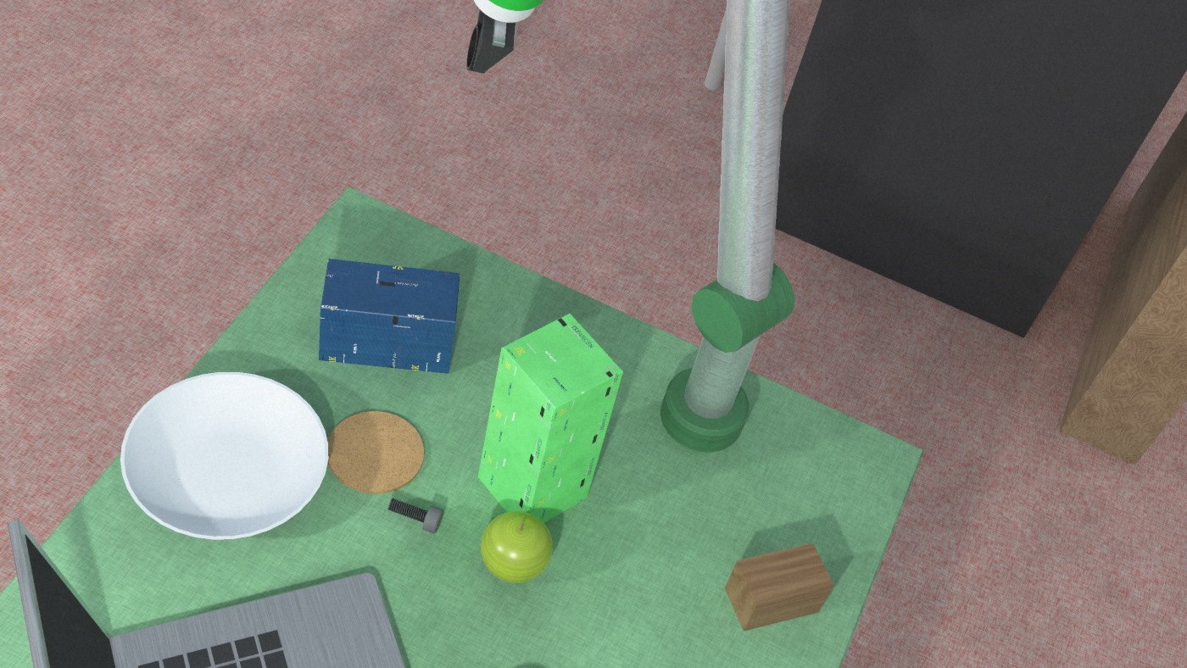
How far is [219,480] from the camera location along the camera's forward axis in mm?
1321

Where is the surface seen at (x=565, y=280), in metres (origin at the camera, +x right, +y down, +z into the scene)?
(-0.044, -0.085, 2.389)

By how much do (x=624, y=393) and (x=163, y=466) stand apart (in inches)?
17.05

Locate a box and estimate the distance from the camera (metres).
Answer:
[548,419], 1.211 metres

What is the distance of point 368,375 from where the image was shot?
1423 millimetres

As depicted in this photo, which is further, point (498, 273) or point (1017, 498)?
point (1017, 498)

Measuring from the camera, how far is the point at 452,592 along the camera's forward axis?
129.2cm

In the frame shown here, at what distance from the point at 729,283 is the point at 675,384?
0.177m

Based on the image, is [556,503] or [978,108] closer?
[556,503]

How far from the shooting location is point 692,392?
1.400 metres

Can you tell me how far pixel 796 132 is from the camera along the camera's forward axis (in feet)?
7.790

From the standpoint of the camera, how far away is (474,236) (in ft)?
7.929

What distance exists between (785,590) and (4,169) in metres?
1.582

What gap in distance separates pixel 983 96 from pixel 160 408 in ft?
4.389

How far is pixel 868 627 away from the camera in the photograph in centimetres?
207.8

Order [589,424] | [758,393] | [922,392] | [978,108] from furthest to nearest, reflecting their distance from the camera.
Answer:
1. [922,392]
2. [978,108]
3. [758,393]
4. [589,424]

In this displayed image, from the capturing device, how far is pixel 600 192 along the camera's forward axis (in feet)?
8.284

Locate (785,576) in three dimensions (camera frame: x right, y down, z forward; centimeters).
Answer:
(16.5, 20.9, 130.0)
